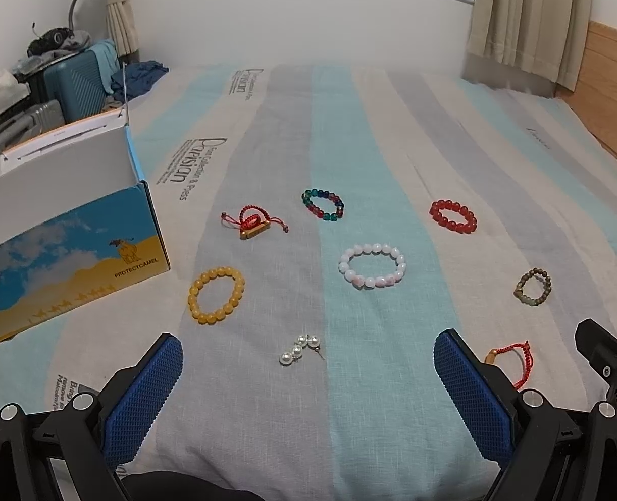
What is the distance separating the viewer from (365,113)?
77.7 centimetres

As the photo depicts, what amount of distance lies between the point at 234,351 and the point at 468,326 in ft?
0.789

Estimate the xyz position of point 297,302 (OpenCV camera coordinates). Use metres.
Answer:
(-0.012, 0.053, 0.313)

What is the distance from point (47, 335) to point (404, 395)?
15.04 inches

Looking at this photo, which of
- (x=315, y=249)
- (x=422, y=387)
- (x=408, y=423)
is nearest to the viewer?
(x=408, y=423)

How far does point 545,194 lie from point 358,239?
1.563ft

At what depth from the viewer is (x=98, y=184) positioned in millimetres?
421

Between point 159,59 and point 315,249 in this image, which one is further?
point 159,59

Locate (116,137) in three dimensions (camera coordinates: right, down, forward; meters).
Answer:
(-0.303, -0.179, 0.399)

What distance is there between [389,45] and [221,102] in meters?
0.752

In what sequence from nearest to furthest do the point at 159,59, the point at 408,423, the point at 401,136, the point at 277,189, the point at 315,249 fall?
the point at 408,423, the point at 315,249, the point at 277,189, the point at 401,136, the point at 159,59

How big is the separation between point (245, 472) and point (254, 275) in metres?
0.205

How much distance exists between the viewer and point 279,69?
1032 millimetres

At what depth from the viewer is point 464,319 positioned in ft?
0.985

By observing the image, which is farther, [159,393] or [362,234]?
[362,234]

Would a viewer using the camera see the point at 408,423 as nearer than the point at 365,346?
Yes

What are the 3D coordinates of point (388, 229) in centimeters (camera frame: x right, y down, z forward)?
(10.6, -2.8, 40.5)

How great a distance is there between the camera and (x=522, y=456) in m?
0.044

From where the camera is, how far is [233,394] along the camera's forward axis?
9.39 inches

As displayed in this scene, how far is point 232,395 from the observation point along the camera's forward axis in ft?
0.781

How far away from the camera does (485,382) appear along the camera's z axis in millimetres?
72

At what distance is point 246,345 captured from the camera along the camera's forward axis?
0.274 metres

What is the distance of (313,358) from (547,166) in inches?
31.70
